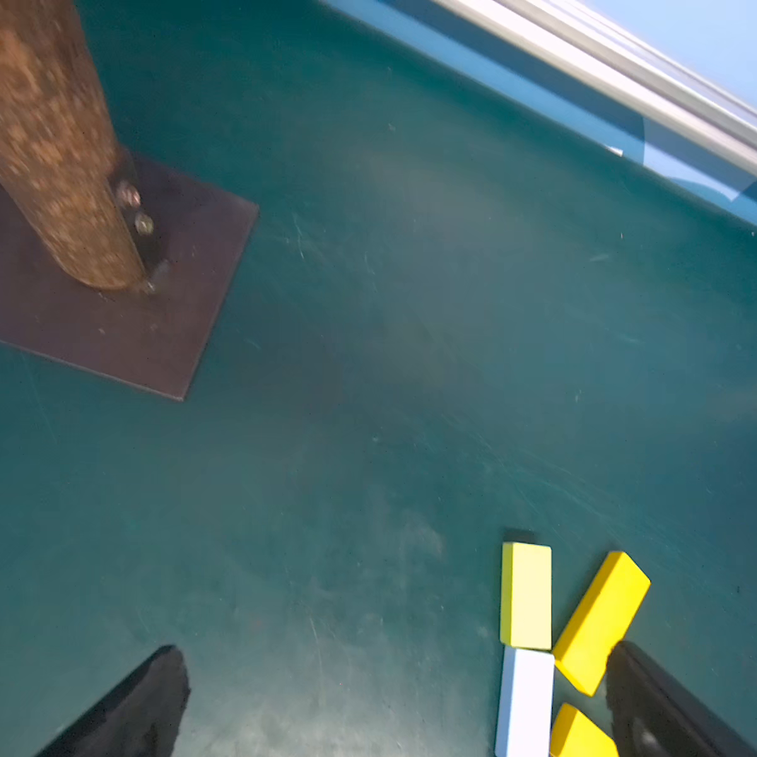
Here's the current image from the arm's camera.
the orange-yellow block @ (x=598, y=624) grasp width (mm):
35
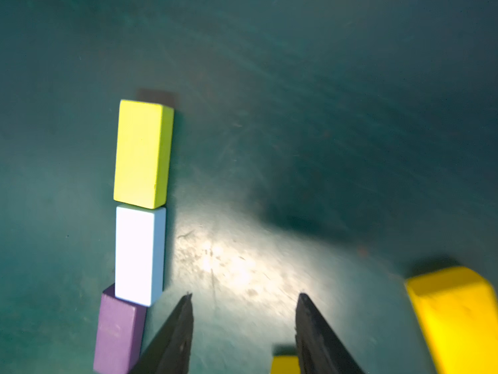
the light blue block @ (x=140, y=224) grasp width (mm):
31
